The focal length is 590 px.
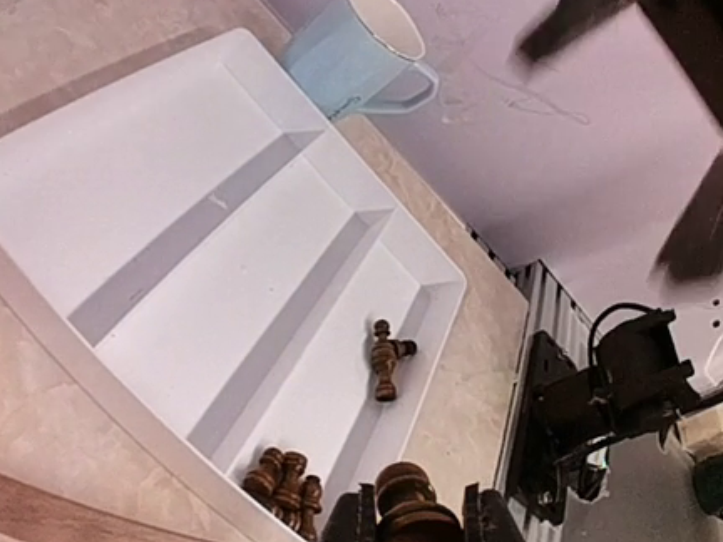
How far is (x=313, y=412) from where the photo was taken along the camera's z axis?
343mm

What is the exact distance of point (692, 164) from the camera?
1.798 ft

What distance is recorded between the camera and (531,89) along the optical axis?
1.858 feet

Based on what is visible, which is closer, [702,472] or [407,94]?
[407,94]

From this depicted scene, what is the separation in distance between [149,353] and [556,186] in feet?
1.57

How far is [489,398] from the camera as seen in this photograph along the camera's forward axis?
1.568 ft

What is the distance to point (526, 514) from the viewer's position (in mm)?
435

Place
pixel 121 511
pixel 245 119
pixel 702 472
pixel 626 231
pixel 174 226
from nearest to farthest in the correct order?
1. pixel 121 511
2. pixel 174 226
3. pixel 245 119
4. pixel 626 231
5. pixel 702 472

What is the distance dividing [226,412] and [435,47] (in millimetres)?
433

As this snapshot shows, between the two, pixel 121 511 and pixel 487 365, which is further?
pixel 487 365

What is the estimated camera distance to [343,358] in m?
0.38

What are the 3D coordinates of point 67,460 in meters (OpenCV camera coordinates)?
(-0.131, 0.086, 0.234)

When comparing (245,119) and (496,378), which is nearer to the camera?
(245,119)

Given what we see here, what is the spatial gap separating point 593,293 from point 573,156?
0.603ft

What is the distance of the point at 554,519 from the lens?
442 mm

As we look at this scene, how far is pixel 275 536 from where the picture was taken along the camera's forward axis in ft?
0.86

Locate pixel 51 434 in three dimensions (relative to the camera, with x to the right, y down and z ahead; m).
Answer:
(-0.138, 0.074, 0.233)

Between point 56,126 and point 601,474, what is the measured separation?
1.804 ft

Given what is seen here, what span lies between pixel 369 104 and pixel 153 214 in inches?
7.92

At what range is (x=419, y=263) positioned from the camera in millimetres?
468

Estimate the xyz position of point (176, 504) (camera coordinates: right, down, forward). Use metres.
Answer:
(-0.089, 0.112, 0.261)

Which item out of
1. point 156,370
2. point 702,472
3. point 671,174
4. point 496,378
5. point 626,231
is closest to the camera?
point 156,370

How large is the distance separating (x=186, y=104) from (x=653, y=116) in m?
0.45
